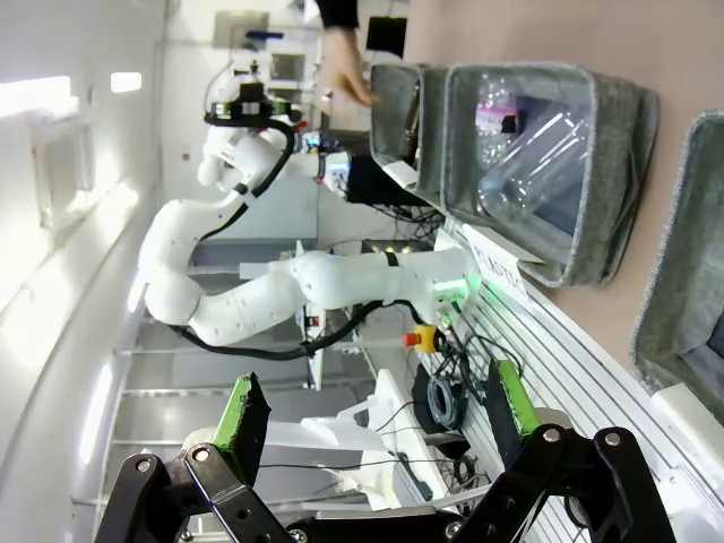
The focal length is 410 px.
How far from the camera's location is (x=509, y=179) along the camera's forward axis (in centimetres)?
56.7

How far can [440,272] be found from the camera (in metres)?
0.940

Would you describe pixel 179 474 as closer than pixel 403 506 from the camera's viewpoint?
Yes

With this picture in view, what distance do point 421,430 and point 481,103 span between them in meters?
0.815

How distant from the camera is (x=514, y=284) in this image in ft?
1.628

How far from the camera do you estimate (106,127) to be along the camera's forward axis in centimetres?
358.2

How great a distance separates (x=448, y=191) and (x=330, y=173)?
1.479m

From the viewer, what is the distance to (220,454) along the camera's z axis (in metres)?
0.098

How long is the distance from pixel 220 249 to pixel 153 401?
2.439 metres

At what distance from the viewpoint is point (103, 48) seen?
3.200m

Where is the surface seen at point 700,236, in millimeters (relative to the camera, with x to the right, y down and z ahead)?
(278, -34, 255)

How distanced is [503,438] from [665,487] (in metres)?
0.545

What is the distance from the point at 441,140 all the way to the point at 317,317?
5.909ft

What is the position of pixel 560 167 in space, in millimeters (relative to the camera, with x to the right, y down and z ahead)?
(248, -138, 461)

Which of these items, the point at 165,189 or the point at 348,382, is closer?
the point at 348,382

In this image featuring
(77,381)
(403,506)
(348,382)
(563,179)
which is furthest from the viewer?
(348,382)

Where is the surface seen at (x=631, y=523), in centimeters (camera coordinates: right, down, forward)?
(5.8, 5.2, 6.3)

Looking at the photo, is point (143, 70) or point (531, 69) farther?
point (143, 70)

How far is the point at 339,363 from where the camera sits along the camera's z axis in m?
4.258

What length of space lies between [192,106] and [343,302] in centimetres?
532.2

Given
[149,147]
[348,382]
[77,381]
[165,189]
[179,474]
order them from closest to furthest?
[179,474], [77,381], [348,382], [149,147], [165,189]

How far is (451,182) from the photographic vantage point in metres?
0.596

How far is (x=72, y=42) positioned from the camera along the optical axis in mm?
2613
